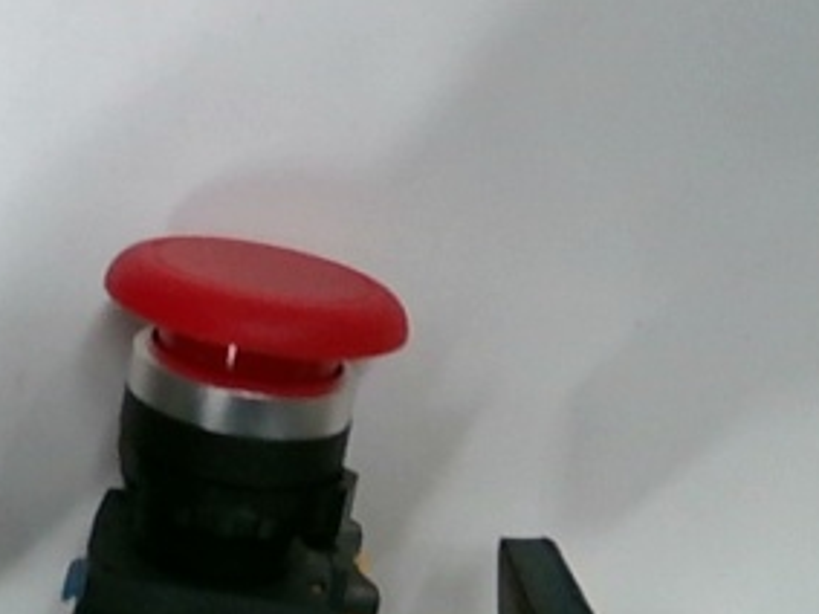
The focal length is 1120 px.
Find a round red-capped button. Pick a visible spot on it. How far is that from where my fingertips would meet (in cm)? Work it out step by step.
Where the fingertips would meet: pixel (193, 569), depth: about 16.4 cm
Round red-capped button: pixel (250, 314), depth: about 13.1 cm
Forward = object depth - fingertip depth = 13.1 - 16.4 = -3.3 cm
Right of the fingertips: about 0.9 cm
Down from the fingertips: about -4.2 cm
Distance = sqrt(forward^2 + right^2 + down^2) = sqrt((-3.3)^2 + 0.9^2 + (-4.2)^2) = 5.4 cm
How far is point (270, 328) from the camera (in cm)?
13.1
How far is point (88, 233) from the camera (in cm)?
16.4
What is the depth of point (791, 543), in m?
0.175
